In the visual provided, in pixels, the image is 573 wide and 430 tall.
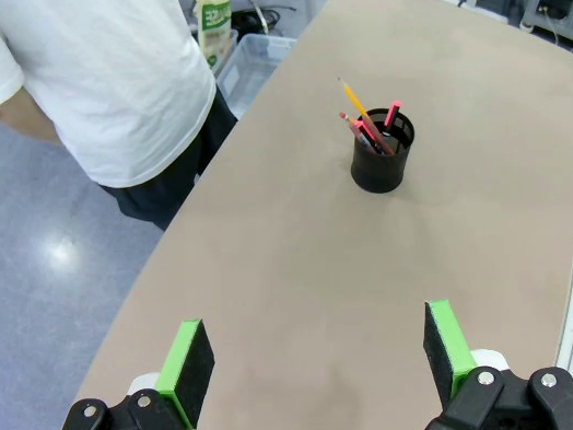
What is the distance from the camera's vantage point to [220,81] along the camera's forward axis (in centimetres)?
181.7

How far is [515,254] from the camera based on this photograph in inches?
20.47

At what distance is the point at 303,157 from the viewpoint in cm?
62.5

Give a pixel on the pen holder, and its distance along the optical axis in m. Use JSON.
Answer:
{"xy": [382, 158], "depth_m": 0.510}

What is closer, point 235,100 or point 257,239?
point 257,239

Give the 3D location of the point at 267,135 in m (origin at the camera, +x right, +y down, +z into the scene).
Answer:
(-0.033, -0.133, 0.651)

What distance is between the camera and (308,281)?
0.534 metres

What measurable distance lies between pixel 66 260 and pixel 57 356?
44.3 cm

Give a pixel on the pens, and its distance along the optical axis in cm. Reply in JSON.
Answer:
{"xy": [366, 124], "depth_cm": 50.4}

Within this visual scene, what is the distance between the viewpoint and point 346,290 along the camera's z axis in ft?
1.718

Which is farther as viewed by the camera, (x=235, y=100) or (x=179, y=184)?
(x=235, y=100)

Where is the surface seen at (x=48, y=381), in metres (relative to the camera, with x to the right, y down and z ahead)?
(-1.041, 0.719, 1.400)

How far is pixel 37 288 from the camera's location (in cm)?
159.8

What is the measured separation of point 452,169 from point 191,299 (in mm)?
444

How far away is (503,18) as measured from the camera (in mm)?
2039

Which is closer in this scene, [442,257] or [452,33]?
[442,257]

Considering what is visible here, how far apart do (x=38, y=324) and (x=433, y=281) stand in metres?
1.722

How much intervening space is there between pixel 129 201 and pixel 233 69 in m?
1.249

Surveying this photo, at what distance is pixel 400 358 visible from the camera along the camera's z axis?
0.476 m
